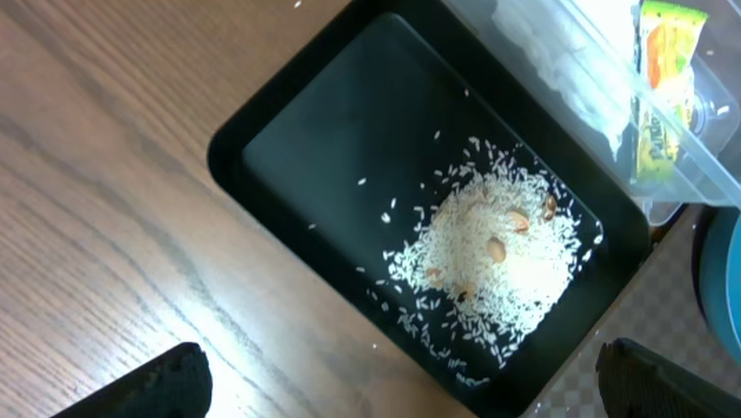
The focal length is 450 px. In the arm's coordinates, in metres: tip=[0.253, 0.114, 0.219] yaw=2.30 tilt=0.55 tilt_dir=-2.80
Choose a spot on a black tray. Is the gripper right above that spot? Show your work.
Black tray: at (396, 78)
Spot straight below the gripper: (327, 268)
Gap right in the image ≈ 0.048 m
Gap up in the image ≈ 0.139 m
Image right, in the arm's axes = (cos(yaw), sin(yaw)) = (cos(2.30), sin(2.30)) = (-0.666, 0.746)
Image up, in the arm's axes = (-sin(yaw), cos(yaw)) = (-0.746, -0.666)
Move = gap right × image right + gap up × image up = 0.048 × (-0.666, 0.746) + 0.139 × (-0.746, -0.666) = (-0.136, -0.057) m
Goal = tip + move = (0.253, 0.114) + (-0.136, -0.057) = (0.117, 0.057) m
Length of the move = √((-0.136)² + (-0.057)²) = 0.147 m
Lined up (within 0.02 m)? 0.147 ≥ 0.02, so no
